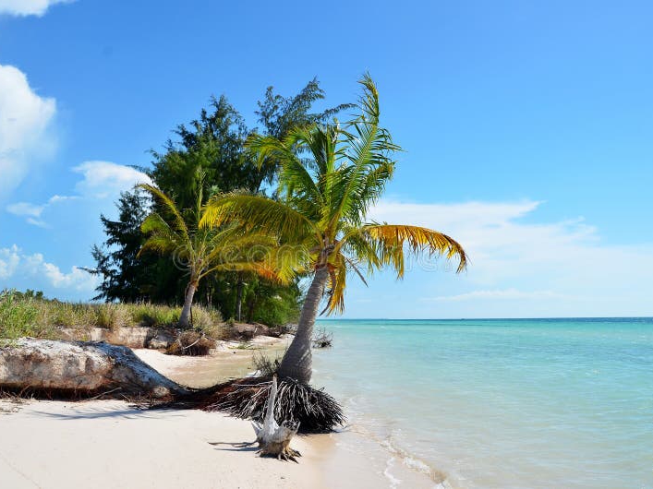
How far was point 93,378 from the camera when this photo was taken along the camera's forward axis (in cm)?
666

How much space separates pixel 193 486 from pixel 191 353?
1351 centimetres

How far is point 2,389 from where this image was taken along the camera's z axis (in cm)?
580

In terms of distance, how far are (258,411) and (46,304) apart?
9482mm

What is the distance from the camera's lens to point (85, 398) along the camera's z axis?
21.3ft

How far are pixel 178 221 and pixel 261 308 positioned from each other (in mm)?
15756

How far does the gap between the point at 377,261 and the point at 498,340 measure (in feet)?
104

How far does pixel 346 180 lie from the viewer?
8376mm

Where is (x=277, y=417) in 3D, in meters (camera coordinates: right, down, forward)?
(-0.71, 2.50, 6.44)

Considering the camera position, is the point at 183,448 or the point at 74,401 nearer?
the point at 183,448

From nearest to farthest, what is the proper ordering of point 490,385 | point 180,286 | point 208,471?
point 208,471, point 490,385, point 180,286

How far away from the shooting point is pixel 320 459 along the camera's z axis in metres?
5.44

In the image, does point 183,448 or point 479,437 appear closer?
point 183,448

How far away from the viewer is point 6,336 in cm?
651

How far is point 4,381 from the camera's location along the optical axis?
579 centimetres

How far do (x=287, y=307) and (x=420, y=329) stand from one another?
4077 cm

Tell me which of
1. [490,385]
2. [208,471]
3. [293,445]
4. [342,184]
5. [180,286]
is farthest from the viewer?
[180,286]

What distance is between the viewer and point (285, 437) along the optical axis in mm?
4895

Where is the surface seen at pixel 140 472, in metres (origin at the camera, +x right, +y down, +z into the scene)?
(-1.61, 1.97, 3.82)

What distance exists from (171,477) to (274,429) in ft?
5.01

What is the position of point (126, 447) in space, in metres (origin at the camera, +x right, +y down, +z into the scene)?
(-1.97, 2.00, 4.33)

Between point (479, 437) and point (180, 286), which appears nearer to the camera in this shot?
point (479, 437)

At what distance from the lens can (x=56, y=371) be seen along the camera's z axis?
6250mm
